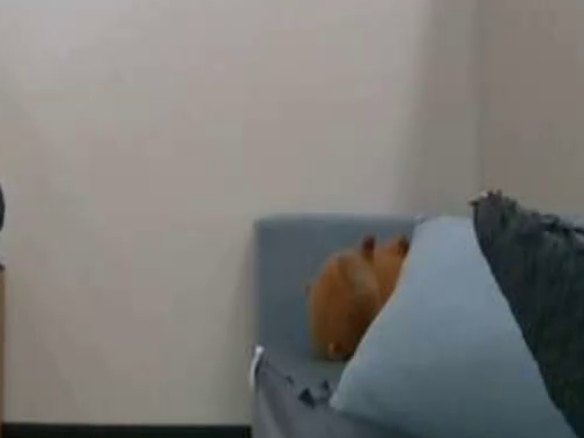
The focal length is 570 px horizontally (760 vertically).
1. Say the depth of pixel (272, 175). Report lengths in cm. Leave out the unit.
194
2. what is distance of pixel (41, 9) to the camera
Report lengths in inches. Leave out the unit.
70
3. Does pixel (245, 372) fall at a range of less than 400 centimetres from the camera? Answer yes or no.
Yes.
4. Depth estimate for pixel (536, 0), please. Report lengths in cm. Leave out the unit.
179
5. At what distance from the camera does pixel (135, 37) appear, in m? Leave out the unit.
1.84
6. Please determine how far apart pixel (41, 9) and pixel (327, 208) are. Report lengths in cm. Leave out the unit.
109
